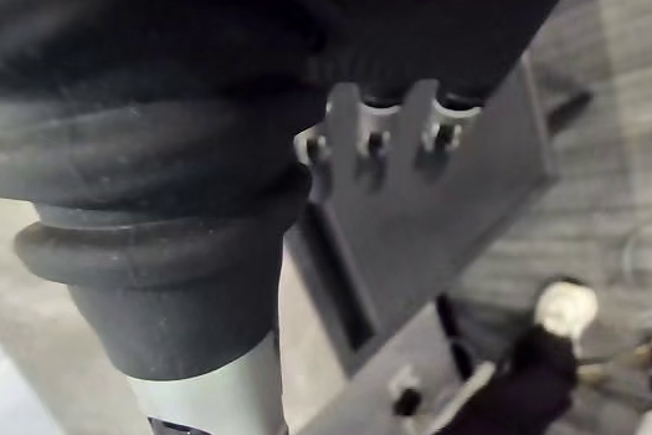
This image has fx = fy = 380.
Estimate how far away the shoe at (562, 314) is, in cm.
75.3
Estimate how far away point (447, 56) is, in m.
0.091
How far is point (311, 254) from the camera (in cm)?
26.7
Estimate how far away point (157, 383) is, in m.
0.064
